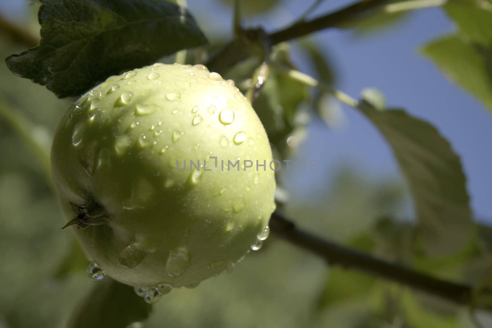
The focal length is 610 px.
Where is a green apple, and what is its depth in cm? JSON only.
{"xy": [157, 179], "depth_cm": 16.4}
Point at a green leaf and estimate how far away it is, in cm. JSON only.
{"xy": [429, 179], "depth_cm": 27.1}
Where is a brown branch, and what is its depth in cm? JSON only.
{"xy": [370, 263], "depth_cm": 27.6}
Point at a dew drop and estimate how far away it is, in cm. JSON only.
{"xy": [88, 157], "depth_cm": 16.8}
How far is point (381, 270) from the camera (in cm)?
27.4
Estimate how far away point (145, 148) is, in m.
0.165
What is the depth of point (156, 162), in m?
0.164
